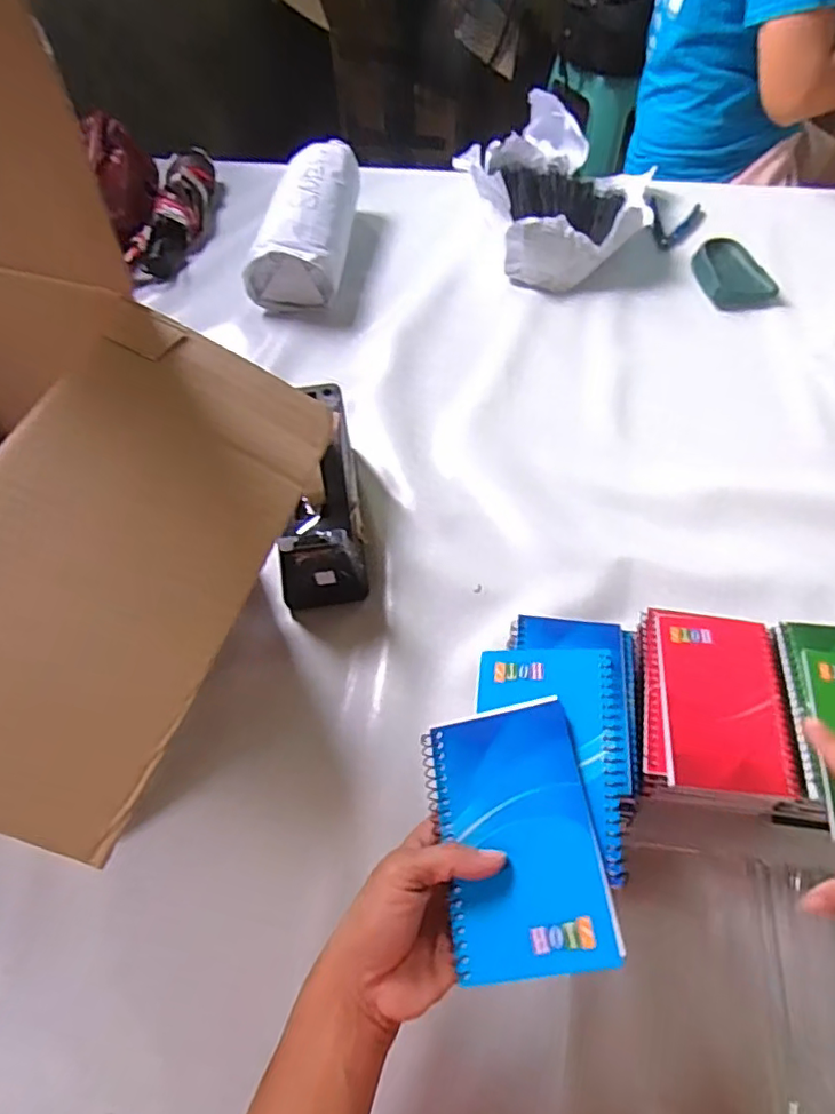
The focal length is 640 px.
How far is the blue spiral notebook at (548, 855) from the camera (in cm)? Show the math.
Edge pixels: (505, 708), (547, 978)
True size across the line of sight ≈ 14.7 cm
Apparent size = √((547 - 505)² + (978 - 708)²) = 273 px
Depth = focal length · true size / apparent size = 640 · 14.7 / 273 = 34.5 cm
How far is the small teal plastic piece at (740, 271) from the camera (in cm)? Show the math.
Edge pixels: (706, 240), (764, 309)
True size across the line of sight ≈ 11.4 cm
Apparent size = √((764 - 706)² + (309 - 240)²) = 90 px
Depth = focal length · true size / apparent size = 640 · 11.4 / 90 = 81.1 cm
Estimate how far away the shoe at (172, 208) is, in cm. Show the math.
Edge pixels: (204, 151), (136, 281)
True size across the line of sight ≈ 21.1 cm
Apparent size = √((204 - 136)² + (281 - 151)²) = 147 px
Depth = focal length · true size / apparent size = 640 · 21.1 / 147 = 91.9 cm
